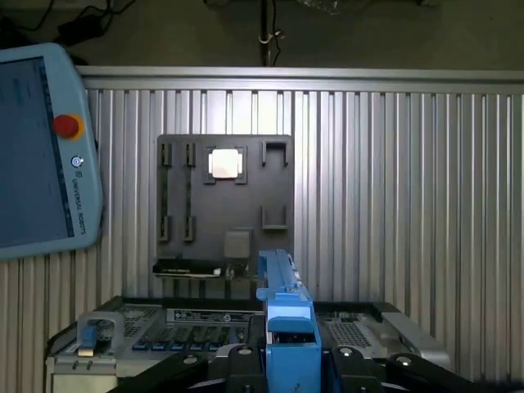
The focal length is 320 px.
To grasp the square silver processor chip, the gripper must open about 0.048 meters.
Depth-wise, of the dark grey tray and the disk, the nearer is the disk.
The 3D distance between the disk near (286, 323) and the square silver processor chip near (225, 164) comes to 0.384 meters.
